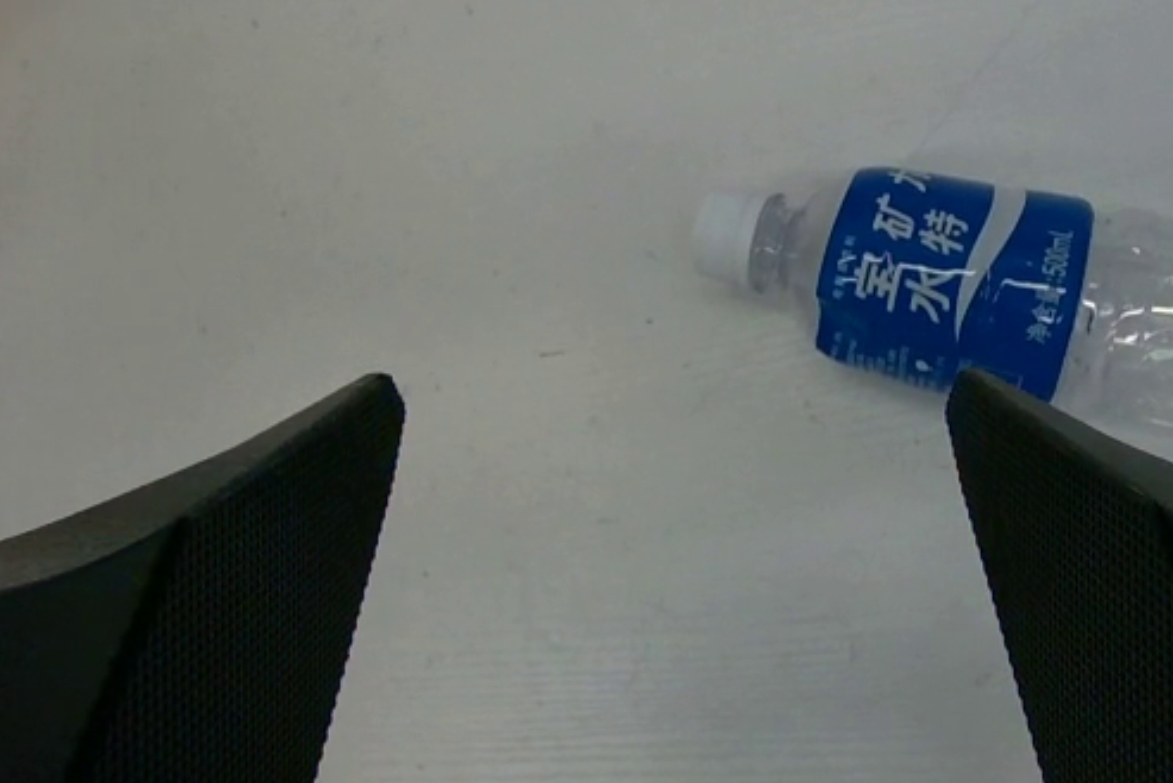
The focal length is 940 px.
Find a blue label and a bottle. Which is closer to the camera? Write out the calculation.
Blue label: pixel (945, 274), depth ≈ 25.3 cm
Bottle: pixel (1169, 332), depth ≈ 29.2 cm
Compare the depths: 25.3 < 29.2
Answer: blue label
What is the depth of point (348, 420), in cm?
12.7
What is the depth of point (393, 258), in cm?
37.4
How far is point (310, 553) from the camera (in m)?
0.114
